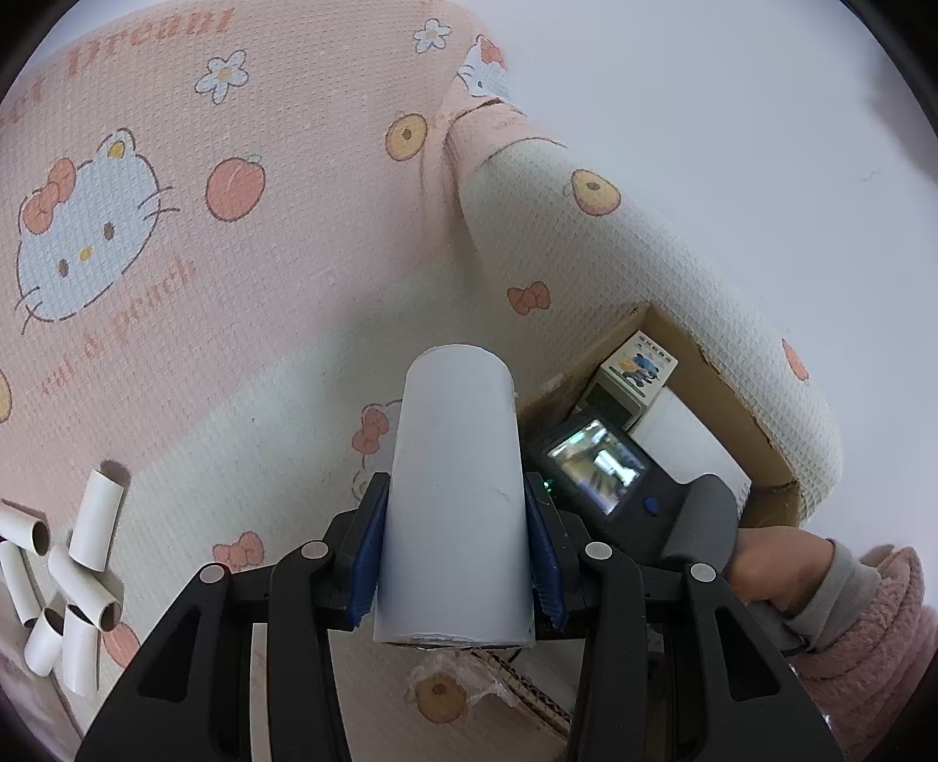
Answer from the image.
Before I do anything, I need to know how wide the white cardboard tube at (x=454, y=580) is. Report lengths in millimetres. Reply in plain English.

Edge to edge, the white cardboard tube at (x=454, y=580) spans 40 millimetres.

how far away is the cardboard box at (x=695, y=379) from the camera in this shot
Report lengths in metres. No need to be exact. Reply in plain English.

From the lens, the cardboard box at (x=695, y=379) is about 0.28 metres away.

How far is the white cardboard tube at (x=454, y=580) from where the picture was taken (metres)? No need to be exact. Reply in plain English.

The z-distance from the camera to the white cardboard tube at (x=454, y=580) is 0.08 metres.

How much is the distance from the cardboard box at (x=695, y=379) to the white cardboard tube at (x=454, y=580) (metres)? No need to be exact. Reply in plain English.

From the cardboard box at (x=695, y=379) to the white cardboard tube at (x=454, y=580) it is 0.30 metres.

